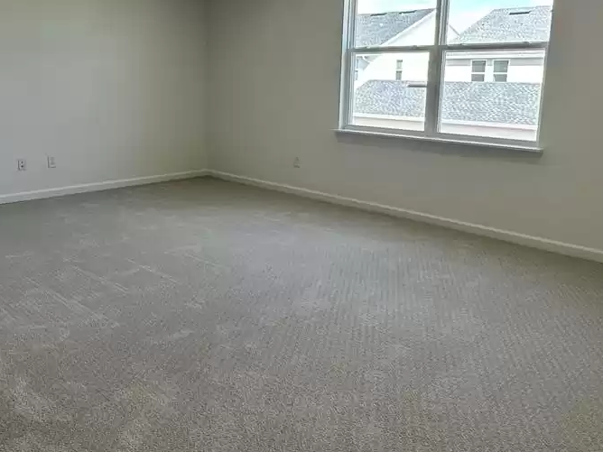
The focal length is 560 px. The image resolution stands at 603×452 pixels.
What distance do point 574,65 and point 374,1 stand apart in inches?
70.6

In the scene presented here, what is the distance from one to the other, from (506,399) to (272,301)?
1.26 m

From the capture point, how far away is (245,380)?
2365 millimetres

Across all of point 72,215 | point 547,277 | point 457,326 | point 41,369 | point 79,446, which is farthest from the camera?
point 72,215

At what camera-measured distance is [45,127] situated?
17.0ft

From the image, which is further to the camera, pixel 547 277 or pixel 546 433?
pixel 547 277

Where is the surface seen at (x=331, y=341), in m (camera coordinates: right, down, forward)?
(0.11, 0.52, 2.76)

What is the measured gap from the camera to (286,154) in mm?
5830

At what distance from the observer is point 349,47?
5.15 metres

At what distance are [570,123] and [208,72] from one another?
3.89m

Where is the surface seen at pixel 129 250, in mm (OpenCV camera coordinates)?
(-1245, 152, 3864)

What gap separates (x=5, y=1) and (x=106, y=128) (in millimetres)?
1555

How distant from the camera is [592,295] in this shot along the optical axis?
3513 millimetres

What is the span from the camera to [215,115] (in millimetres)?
6429

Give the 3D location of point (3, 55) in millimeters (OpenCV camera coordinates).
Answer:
(-2770, -1586, 4714)

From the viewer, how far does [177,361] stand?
2.46 meters

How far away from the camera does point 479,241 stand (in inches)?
177

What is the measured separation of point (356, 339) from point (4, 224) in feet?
10.4

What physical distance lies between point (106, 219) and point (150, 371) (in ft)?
8.35

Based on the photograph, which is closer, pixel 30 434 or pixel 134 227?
pixel 30 434

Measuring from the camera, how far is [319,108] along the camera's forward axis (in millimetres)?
5445

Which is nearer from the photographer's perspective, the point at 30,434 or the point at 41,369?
the point at 30,434

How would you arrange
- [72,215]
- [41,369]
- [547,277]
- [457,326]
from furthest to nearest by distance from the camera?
1. [72,215]
2. [547,277]
3. [457,326]
4. [41,369]
